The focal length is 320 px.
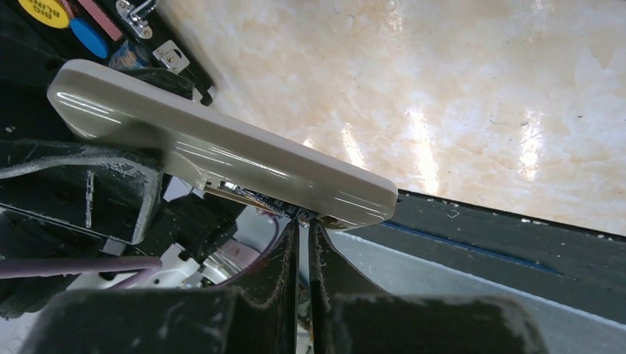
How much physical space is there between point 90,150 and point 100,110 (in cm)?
1.5

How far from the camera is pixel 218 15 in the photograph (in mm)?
272

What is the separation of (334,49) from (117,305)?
23.0cm

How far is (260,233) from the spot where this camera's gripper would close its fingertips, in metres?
0.59

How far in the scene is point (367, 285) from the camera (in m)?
0.08

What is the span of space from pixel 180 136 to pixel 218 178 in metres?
0.02

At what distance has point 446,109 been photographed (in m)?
0.22

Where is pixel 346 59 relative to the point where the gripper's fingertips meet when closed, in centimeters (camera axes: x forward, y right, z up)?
(8.5, 2.8, 10.8)

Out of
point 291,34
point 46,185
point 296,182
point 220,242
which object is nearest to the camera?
point 296,182

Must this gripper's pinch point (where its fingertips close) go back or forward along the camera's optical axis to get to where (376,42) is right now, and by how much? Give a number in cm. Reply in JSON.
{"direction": "forward", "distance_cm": 6.1}

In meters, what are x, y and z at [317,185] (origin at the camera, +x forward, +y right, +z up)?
(0.119, 0.002, -0.002)

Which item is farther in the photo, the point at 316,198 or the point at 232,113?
the point at 232,113

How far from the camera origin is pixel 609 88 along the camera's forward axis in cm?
15.8

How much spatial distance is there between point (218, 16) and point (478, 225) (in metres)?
0.30

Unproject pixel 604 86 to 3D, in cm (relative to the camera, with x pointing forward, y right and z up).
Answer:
(15.9, 14.7, 4.7)

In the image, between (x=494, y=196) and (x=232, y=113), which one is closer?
(x=494, y=196)

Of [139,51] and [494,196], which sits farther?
[139,51]

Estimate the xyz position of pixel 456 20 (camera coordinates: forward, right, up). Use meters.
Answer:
(0.173, 0.079, 0.087)

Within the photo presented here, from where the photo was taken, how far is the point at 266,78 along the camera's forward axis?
301mm

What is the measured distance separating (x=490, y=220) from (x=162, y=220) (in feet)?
0.96

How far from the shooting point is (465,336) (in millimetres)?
31

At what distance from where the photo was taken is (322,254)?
9.8cm

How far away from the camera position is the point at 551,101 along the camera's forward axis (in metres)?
0.18

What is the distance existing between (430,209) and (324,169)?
0.23 metres

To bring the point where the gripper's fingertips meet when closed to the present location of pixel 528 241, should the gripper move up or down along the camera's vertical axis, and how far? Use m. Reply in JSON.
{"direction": "down", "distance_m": 0.033}

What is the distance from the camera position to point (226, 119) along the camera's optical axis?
11.2 centimetres

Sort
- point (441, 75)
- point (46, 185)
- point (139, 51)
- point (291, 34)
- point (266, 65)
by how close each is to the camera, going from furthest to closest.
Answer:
point (139, 51) > point (266, 65) > point (291, 34) > point (441, 75) > point (46, 185)
